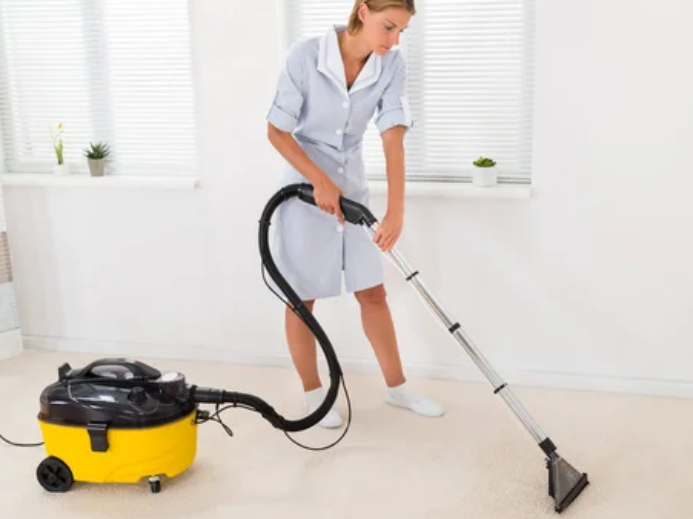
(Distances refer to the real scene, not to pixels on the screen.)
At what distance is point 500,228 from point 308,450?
930mm

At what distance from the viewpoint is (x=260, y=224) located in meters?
2.51

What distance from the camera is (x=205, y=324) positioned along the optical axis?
330 cm

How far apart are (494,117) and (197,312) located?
123 centimetres

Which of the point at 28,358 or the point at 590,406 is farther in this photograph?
the point at 28,358

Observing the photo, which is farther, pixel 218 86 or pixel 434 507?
pixel 218 86

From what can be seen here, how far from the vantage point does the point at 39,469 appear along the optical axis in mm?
2378

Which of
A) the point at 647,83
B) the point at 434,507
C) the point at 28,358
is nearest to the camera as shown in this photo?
the point at 434,507

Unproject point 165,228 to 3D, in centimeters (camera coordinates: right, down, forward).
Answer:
(-63, -11, 324)

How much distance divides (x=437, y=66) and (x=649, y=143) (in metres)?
0.69

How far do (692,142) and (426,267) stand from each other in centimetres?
90

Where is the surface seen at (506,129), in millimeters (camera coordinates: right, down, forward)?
(504, -409, 2932)

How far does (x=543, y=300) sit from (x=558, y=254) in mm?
159

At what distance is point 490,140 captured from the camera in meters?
2.96

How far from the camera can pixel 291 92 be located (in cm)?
252

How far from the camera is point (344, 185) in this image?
8.73 feet

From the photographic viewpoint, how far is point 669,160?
9.00 feet

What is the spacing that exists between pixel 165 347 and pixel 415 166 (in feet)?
3.65

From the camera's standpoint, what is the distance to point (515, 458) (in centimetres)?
251

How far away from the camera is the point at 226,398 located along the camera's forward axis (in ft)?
7.60

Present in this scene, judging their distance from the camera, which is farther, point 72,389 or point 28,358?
point 28,358

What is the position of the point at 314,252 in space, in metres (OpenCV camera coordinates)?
(-0.09, -0.02, 2.68)

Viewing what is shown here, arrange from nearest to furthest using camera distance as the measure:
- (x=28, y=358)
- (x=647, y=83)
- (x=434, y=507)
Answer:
(x=434, y=507)
(x=647, y=83)
(x=28, y=358)
